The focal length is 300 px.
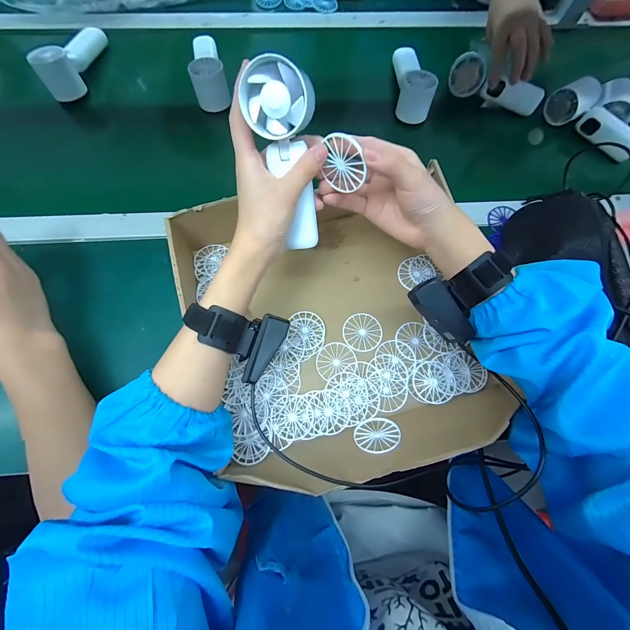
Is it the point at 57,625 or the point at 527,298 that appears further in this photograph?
the point at 527,298

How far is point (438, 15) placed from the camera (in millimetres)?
560

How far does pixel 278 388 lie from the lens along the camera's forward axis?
1.196ft

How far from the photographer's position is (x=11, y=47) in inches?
38.00

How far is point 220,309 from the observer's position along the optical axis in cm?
26.6

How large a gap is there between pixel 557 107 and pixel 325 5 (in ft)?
1.578

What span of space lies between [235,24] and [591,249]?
73.2 centimetres

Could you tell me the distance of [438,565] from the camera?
323mm

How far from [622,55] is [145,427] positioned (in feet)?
4.282

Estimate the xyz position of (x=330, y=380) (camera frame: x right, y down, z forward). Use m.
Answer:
(0.019, 0.080, 0.368)

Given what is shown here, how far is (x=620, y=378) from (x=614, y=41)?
42.60 inches

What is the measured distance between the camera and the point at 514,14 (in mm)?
452

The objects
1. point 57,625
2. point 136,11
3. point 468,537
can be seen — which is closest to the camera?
point 57,625

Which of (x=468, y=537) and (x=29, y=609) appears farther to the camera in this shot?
(x=468, y=537)

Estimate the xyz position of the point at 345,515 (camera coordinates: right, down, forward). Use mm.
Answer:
(41, 272, 407)

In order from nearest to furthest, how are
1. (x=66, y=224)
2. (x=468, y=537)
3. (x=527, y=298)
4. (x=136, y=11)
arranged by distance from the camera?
1. (x=527, y=298)
2. (x=468, y=537)
3. (x=66, y=224)
4. (x=136, y=11)

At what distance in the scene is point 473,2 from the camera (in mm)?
605

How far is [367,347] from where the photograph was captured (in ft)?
1.261

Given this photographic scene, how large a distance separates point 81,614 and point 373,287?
39.5 centimetres

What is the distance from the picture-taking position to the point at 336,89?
1.020 metres

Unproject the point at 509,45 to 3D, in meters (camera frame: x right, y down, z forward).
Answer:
(0.303, -0.418, 0.465)

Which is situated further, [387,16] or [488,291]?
[387,16]

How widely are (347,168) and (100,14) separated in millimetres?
668
